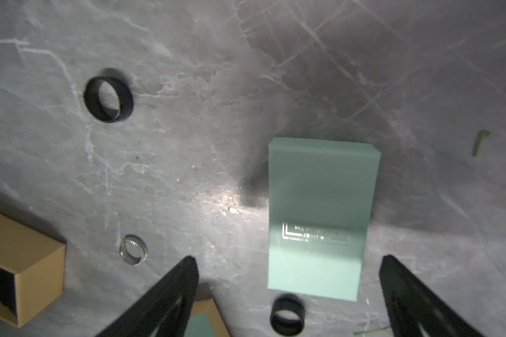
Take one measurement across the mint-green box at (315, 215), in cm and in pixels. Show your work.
Actual size ~ 4.8 cm
Opposite edges: (269, 209), (368, 223)
Apparent size = sqrt((368 - 269)**2 + (223 - 209)**2) = 100 px
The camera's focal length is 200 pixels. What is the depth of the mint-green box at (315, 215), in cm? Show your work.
Distance = focal length * actual size / apparent size = 200 * 4.8 / 100 = 9.6 cm
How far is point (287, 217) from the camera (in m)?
0.102
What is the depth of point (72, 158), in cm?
12.8
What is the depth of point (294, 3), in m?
0.093
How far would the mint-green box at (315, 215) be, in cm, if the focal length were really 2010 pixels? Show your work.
Distance = focal length * actual size / apparent size = 2010 * 4.8 / 100 = 96.5 cm
